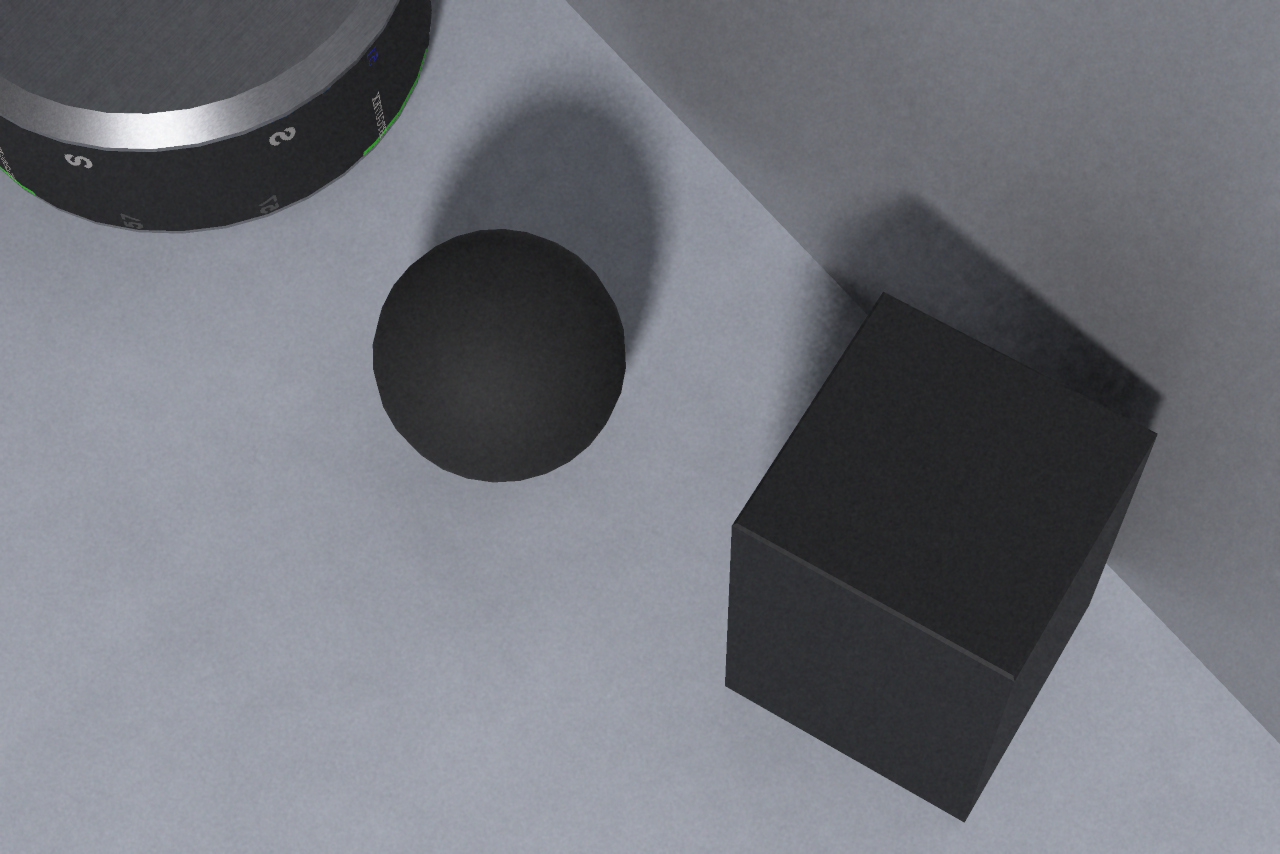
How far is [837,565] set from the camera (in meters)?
0.328

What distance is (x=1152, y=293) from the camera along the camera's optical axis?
0.330 m

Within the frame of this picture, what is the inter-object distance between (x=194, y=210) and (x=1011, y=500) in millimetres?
156

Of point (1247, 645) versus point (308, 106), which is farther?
point (308, 106)

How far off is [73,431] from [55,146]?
47 mm

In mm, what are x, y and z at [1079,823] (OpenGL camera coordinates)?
(67, -60, -379)

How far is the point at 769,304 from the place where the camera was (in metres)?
0.418

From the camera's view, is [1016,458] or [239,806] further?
[239,806]

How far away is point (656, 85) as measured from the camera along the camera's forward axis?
43.4 cm

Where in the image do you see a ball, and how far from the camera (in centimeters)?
[499,355], 37.2 centimeters

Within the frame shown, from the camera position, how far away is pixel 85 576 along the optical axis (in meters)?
0.399

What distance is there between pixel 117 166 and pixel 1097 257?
0.529 ft

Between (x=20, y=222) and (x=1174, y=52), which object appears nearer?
(x=1174, y=52)

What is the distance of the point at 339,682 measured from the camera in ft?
1.281

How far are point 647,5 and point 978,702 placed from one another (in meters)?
0.141

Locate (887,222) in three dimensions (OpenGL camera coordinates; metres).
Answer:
(0.038, 0.032, -0.387)

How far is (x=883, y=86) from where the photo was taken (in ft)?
1.178

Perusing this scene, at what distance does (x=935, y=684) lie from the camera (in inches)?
13.30
